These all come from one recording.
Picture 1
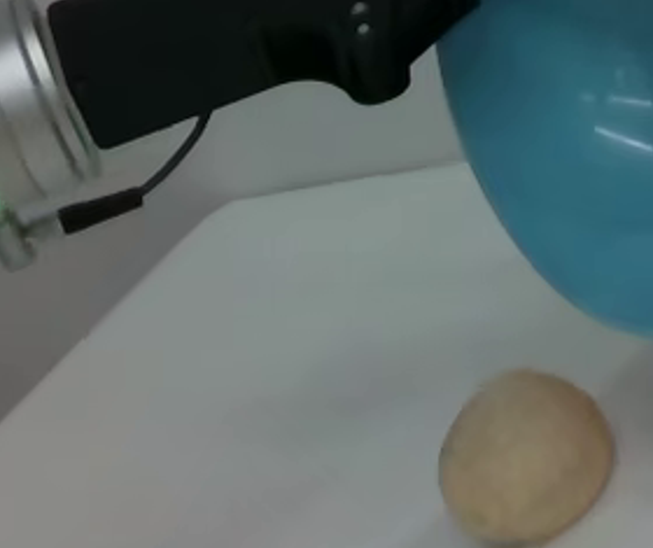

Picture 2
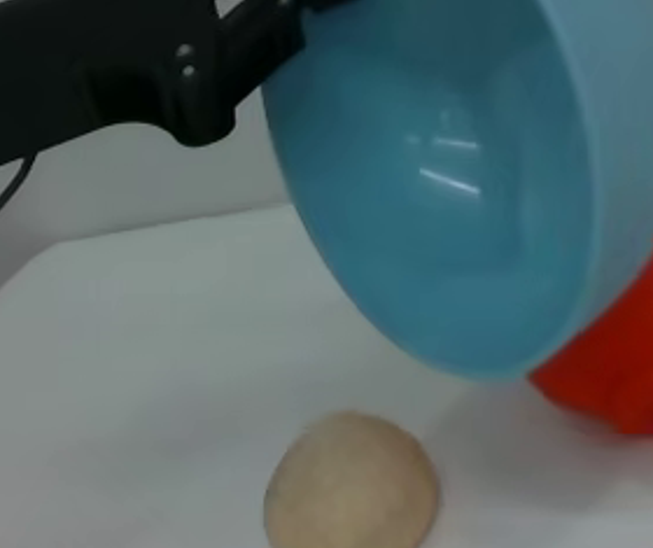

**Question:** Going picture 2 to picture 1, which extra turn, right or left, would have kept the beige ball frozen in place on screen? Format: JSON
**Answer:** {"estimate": "right"}

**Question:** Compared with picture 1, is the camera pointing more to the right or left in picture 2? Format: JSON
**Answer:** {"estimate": "right"}

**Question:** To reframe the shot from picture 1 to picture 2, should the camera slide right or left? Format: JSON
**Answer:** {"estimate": "right"}

